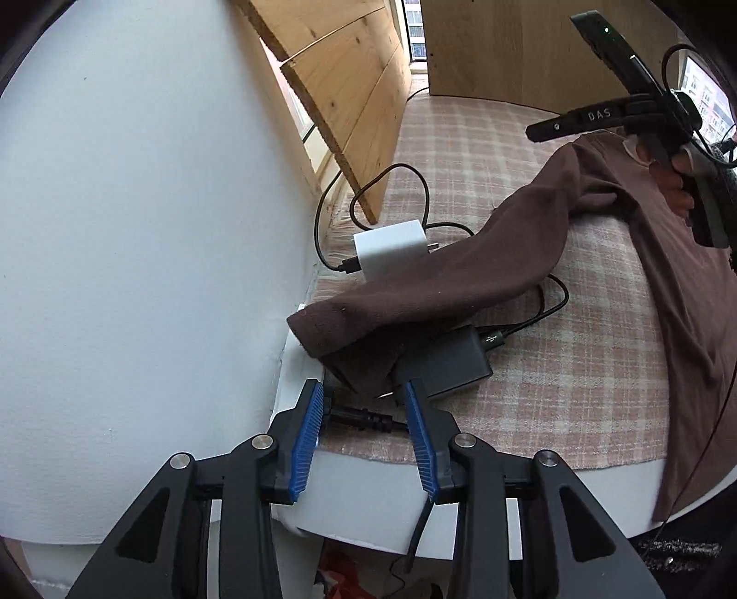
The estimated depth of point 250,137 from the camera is 0.15 m.
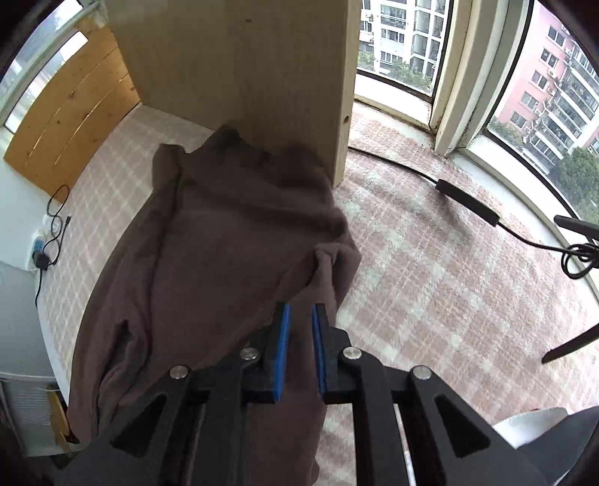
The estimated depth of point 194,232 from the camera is 0.22 m.
